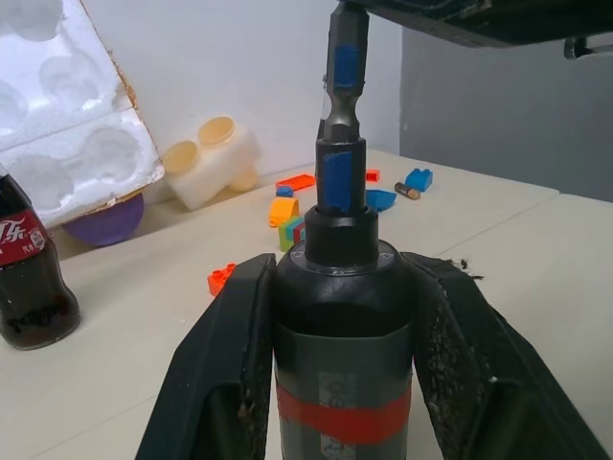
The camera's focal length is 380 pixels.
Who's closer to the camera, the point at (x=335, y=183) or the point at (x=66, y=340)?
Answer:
the point at (x=335, y=183)
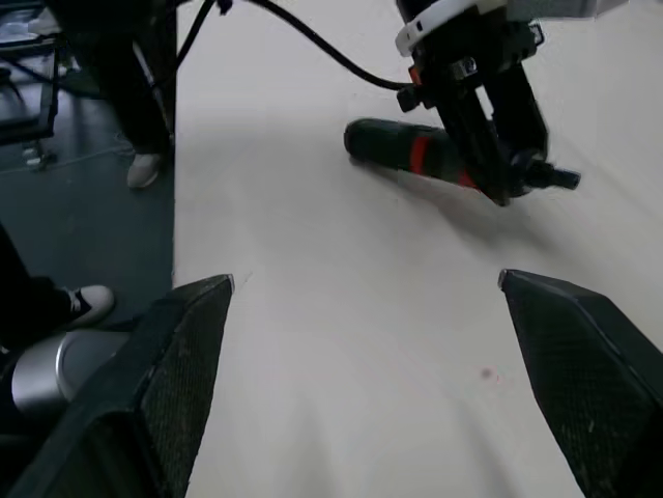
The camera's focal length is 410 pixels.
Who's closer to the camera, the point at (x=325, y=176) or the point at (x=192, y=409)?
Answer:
the point at (x=192, y=409)
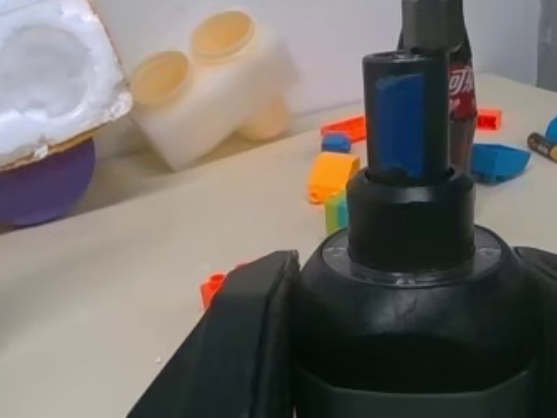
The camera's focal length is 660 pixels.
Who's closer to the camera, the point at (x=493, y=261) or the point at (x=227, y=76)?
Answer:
the point at (x=493, y=261)
